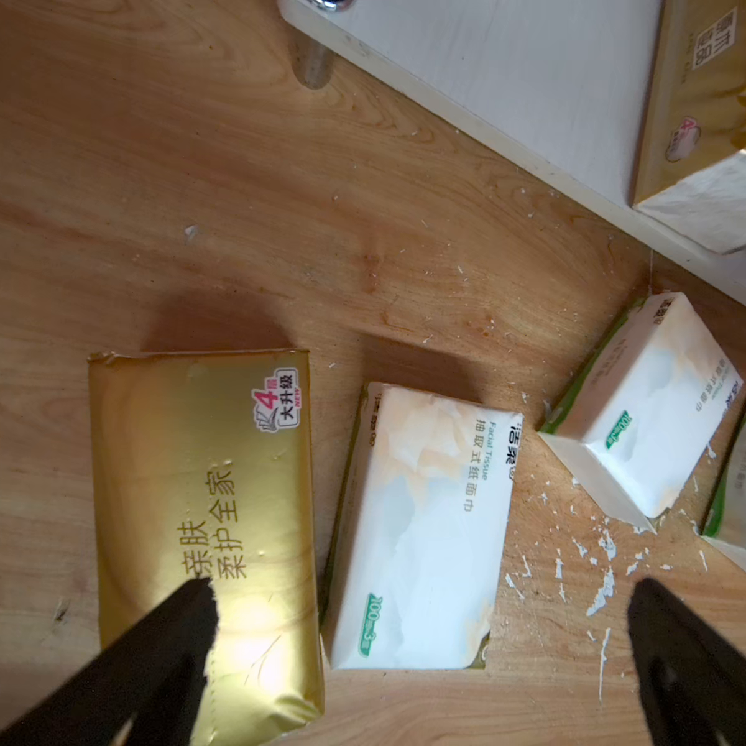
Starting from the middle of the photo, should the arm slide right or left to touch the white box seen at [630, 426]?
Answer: right
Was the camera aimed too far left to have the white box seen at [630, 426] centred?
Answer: yes
